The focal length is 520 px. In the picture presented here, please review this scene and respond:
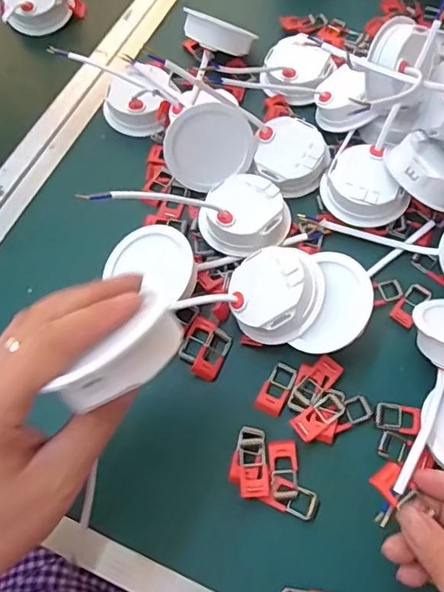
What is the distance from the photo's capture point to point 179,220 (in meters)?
0.433

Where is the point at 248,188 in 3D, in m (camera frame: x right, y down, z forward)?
(0.021, -0.084, 0.406)

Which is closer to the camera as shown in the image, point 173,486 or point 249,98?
point 173,486

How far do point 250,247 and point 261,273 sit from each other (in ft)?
0.112

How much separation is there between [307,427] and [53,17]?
49.5 cm

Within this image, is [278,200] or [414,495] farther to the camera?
[278,200]

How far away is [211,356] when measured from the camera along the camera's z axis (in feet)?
1.254

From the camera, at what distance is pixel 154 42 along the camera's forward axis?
53.0 centimetres

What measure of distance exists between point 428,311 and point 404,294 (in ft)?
0.118

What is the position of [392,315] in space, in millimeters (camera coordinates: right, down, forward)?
(129, 15, 387)

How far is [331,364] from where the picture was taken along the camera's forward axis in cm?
36.9

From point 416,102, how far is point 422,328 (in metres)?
0.192

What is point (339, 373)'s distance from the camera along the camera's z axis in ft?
1.200

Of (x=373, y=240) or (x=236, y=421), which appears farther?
(x=373, y=240)

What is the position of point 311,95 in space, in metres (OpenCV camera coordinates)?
(0.082, -0.182, 0.461)

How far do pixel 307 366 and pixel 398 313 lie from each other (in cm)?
8.3

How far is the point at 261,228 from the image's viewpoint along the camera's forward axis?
391mm

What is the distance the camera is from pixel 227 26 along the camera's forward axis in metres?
0.472

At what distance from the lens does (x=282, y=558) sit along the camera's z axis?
0.326 metres

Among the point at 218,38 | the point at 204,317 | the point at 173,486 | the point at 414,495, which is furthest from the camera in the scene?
the point at 218,38

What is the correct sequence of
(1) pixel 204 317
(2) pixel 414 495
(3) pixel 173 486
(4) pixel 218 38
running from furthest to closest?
1. (4) pixel 218 38
2. (1) pixel 204 317
3. (3) pixel 173 486
4. (2) pixel 414 495

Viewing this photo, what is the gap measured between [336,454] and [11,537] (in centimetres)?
20.5

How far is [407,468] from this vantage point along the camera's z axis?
29.7 cm
